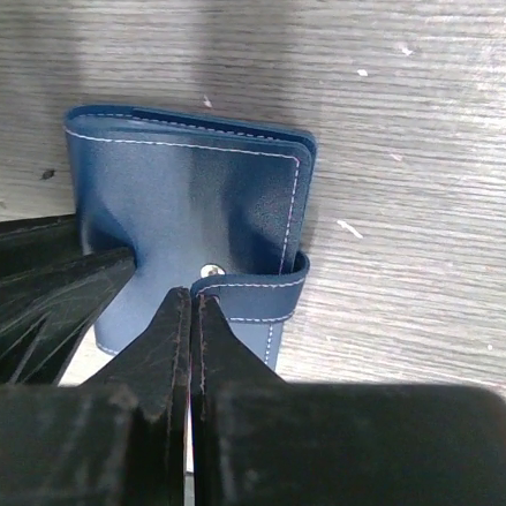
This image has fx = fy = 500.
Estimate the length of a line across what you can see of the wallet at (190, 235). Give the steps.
Real span ≈ 7.3 cm
Endpoints: (80, 226), (298, 244)
Apparent span = √((298 − 80)² + (244 − 226)²) = 219 px
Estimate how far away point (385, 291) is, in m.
0.18
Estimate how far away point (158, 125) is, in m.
0.15
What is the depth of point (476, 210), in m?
0.15
